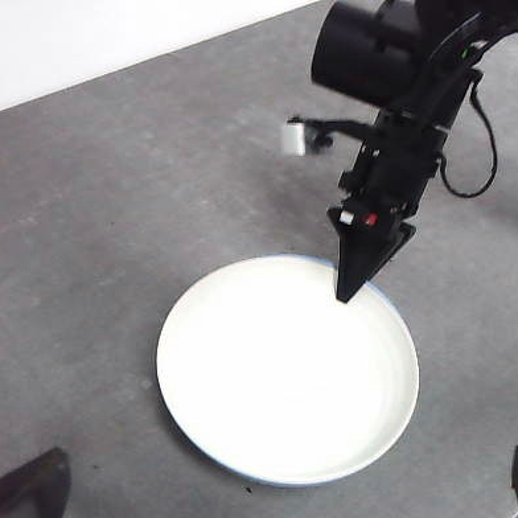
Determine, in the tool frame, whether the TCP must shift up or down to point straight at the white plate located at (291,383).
down

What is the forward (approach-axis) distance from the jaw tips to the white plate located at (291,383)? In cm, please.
35.0 cm

